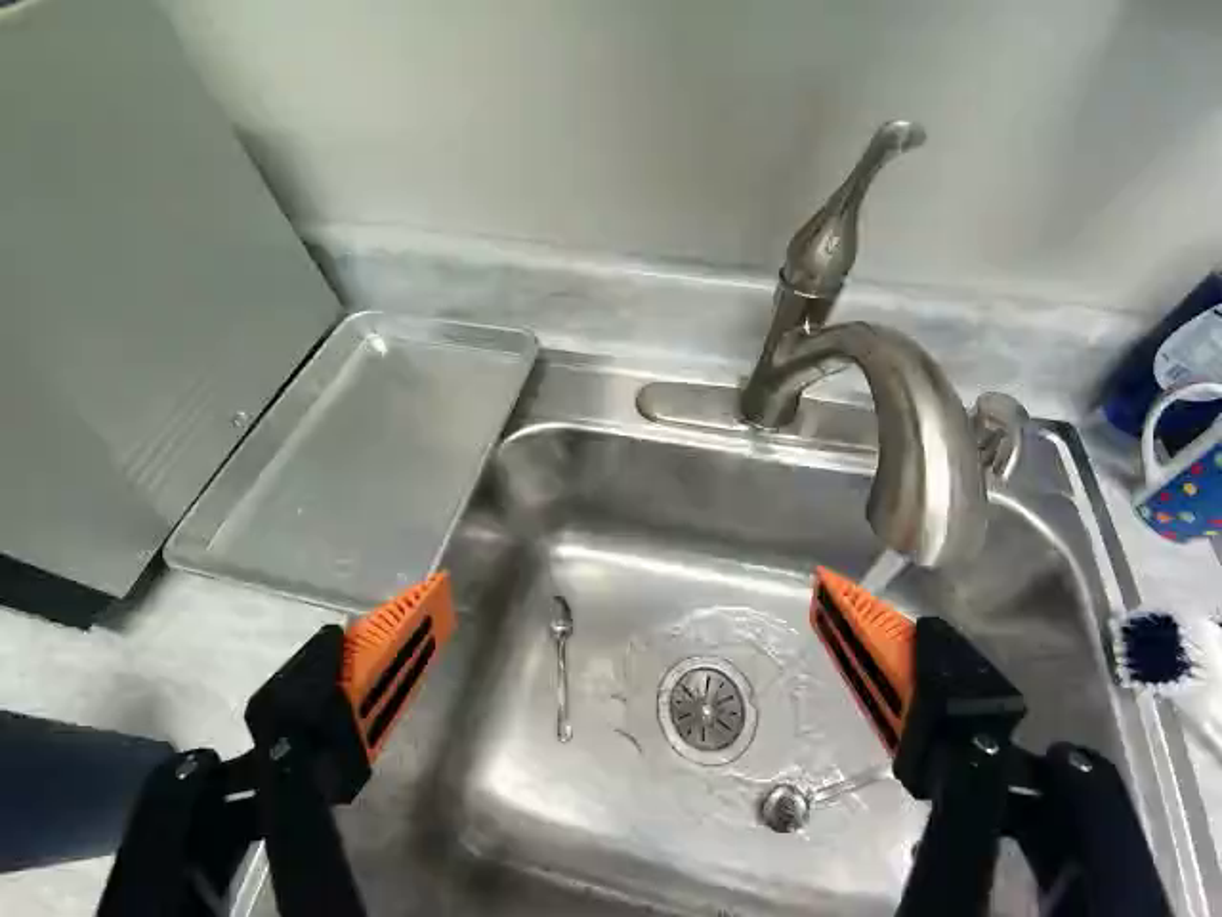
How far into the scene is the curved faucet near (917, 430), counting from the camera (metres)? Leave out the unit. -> 0.210
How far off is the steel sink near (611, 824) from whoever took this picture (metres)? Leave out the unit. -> 0.466
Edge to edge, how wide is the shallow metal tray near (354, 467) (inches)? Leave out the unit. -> 12.8
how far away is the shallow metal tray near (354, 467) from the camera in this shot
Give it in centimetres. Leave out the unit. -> 44.4
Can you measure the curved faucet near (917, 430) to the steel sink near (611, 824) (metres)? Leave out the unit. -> 0.479
